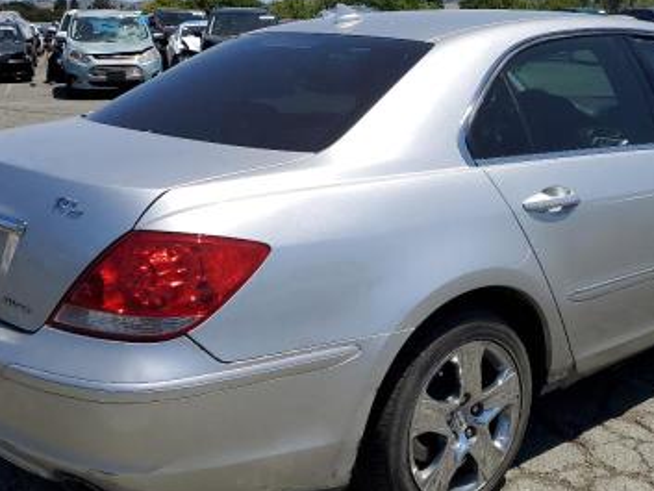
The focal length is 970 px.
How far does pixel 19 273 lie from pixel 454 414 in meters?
1.32

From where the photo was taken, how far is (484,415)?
3039mm

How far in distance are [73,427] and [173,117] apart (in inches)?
47.2

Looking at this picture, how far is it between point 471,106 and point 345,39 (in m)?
0.66

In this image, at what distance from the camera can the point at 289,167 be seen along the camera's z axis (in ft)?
8.60

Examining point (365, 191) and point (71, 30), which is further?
point (71, 30)

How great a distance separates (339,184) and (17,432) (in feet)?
3.49

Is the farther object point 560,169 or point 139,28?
point 139,28

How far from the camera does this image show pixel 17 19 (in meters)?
27.1

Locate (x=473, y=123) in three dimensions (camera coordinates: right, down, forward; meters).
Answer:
(0.46, -0.38, 2.99)

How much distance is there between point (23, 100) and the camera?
1796 centimetres

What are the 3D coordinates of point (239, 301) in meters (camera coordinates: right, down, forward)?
(-0.21, 0.14, 2.40)

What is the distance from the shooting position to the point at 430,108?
2935 millimetres

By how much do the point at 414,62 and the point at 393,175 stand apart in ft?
1.71

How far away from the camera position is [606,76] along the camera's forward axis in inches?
142

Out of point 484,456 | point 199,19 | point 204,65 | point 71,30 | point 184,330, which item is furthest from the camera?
point 199,19

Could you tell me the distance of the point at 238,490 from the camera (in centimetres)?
255

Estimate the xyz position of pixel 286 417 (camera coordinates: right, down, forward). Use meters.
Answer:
(-0.10, 0.45, 2.52)

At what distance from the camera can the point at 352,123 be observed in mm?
2841

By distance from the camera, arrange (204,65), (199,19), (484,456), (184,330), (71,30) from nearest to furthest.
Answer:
(184,330) < (484,456) < (204,65) < (71,30) < (199,19)

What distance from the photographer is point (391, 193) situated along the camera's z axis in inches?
106

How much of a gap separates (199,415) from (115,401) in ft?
0.66

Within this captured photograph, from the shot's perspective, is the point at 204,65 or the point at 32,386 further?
the point at 204,65
